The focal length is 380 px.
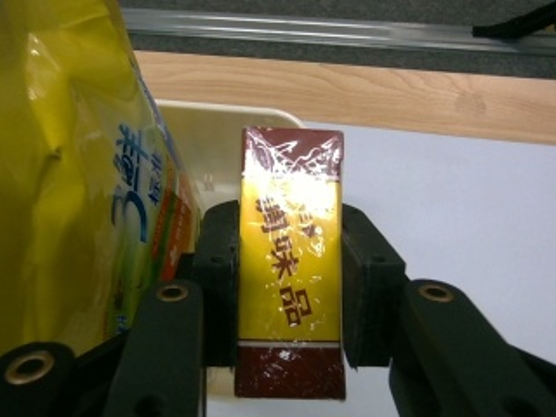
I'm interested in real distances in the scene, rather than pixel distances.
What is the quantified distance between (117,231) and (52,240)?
3.8 centimetres

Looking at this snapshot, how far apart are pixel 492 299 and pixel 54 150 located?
0.269 metres

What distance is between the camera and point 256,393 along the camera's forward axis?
0.286 feet

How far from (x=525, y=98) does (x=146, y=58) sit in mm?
325

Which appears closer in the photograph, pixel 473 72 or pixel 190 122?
pixel 190 122

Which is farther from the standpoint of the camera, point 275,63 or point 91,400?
point 275,63

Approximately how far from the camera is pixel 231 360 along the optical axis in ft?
0.265

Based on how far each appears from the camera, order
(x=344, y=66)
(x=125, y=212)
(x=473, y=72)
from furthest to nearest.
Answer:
(x=473, y=72) → (x=344, y=66) → (x=125, y=212)

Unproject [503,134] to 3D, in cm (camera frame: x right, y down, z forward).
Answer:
(17.8, -5.9, 31.4)

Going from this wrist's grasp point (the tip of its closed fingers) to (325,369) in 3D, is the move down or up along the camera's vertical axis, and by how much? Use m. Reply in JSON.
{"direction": "down", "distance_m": 0.029}

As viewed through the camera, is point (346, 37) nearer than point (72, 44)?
No

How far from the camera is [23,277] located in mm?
60

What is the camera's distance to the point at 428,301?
71mm

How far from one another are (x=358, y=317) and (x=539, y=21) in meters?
1.182

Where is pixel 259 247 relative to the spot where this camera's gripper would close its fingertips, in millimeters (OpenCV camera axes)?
(-4, 1, -21)

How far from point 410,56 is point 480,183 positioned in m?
0.913

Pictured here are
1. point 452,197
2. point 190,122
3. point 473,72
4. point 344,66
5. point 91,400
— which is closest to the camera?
point 91,400

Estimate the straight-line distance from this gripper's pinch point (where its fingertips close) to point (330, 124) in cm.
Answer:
20.0

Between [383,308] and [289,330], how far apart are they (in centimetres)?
2.3

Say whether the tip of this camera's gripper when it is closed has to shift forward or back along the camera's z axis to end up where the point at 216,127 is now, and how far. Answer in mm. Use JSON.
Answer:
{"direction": "forward", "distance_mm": 92}

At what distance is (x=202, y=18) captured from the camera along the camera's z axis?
1102 mm

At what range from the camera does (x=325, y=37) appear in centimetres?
107.8

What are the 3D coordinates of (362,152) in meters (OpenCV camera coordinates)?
(0.062, -0.042, 0.285)

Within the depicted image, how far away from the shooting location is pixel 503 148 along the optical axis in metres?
0.287

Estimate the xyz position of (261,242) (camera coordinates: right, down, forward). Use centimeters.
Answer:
(-0.4, 0.8, 9.2)

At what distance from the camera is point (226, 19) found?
109.6cm

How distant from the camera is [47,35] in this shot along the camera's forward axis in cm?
6.3
